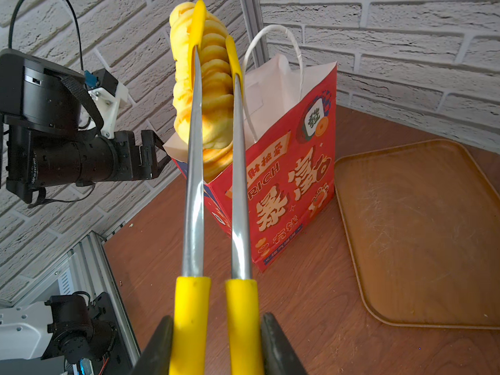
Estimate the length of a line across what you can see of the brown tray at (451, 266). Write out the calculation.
True size ≈ 31.1 cm
Opposite edges: (428, 141), (463, 327)
Size in the image = √((463 − 428)² + (327 − 141)²) = 189 px
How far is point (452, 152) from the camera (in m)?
0.425
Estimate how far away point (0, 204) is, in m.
0.523
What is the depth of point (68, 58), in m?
0.485
